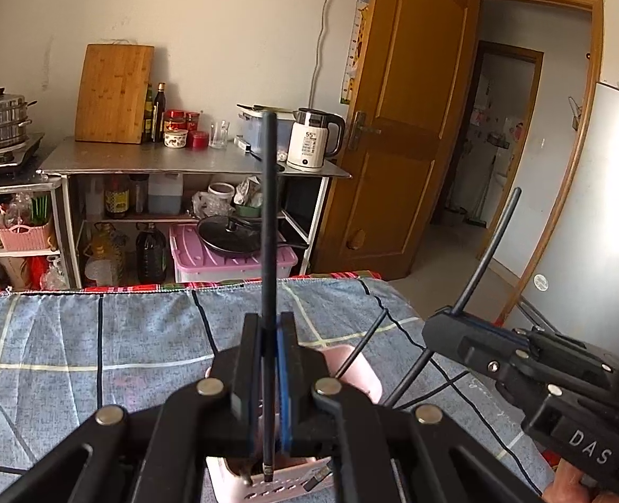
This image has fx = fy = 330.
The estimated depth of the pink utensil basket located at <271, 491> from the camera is 25.0 centimetres.
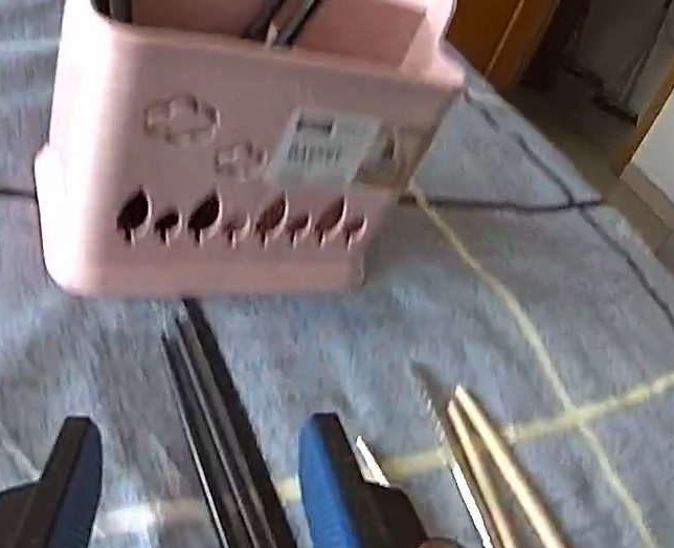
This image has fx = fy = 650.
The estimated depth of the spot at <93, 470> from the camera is 10.4 centimetres.
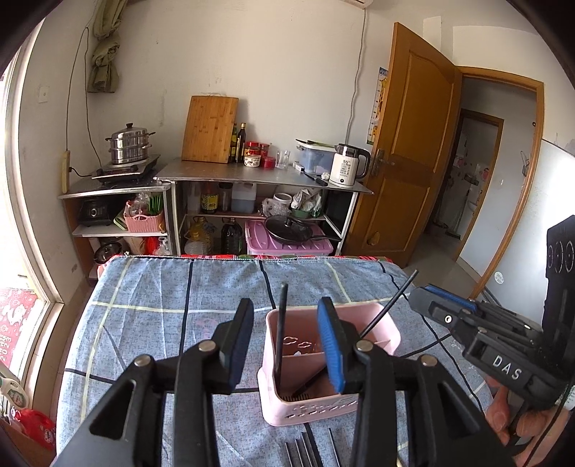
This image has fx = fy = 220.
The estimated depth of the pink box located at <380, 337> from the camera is 24.1 centimetres.
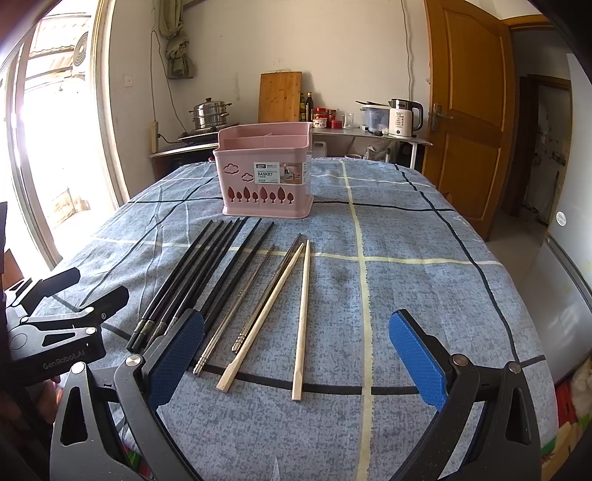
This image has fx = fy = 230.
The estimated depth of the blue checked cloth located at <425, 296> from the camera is 20.4 centimetres.
